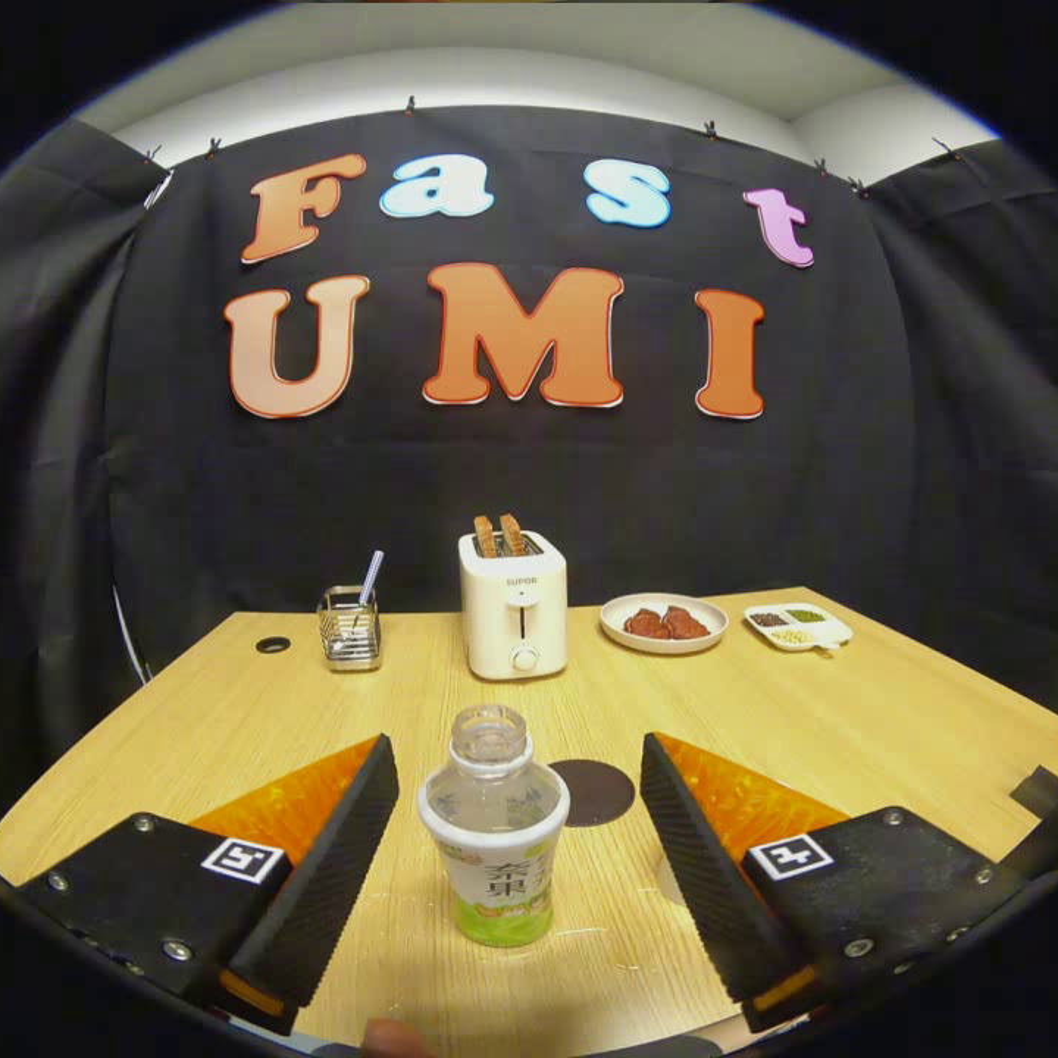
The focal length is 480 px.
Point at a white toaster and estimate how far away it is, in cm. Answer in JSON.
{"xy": [513, 626], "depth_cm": 50.2}
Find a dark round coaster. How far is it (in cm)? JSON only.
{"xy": [595, 792], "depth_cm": 34.5}
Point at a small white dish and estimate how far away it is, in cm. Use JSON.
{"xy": [795, 629], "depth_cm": 61.0}
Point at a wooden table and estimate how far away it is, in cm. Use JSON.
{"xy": [877, 719], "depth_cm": 38.1}
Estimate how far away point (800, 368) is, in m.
0.81
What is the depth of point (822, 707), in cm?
42.5
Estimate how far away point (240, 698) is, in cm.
44.3
